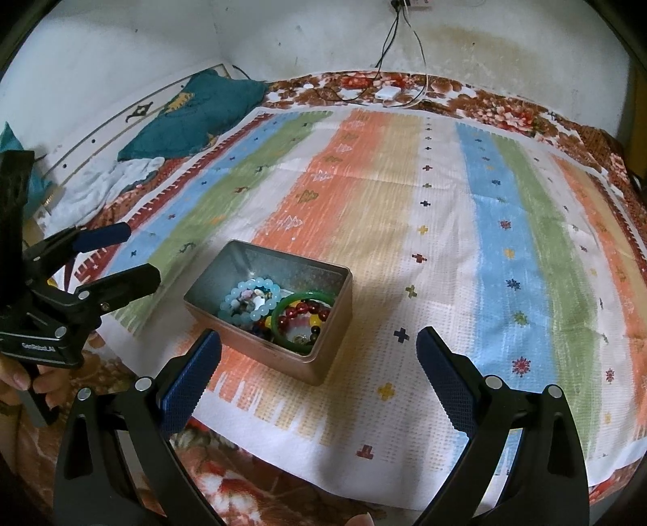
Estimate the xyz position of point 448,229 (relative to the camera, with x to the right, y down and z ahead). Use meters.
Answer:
(0.177, -0.050, 0.316)

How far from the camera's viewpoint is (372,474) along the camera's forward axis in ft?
0.475

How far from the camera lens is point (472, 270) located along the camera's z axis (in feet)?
0.872

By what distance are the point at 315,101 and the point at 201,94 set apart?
1.583 feet

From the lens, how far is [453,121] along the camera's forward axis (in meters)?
0.583

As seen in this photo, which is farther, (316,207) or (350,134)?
(350,134)

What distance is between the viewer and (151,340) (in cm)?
24.9

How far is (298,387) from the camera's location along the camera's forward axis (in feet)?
0.688

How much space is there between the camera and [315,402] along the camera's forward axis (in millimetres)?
198

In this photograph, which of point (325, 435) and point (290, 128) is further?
point (290, 128)

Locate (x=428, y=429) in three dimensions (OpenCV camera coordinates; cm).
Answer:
(9.0, 14.0, 16.4)

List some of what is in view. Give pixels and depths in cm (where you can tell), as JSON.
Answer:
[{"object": "light blue bead bracelet", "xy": [227, 302]}, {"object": "open metal tin", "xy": [259, 349], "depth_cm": 18.9}, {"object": "dark red bead bracelet", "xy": [301, 310]}]

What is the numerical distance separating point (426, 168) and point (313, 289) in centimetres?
34.0

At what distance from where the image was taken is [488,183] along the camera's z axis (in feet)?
1.233

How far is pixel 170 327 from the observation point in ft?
0.854

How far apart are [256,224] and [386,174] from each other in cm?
24.6

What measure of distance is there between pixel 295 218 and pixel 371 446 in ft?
1.024

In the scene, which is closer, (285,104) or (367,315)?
(367,315)
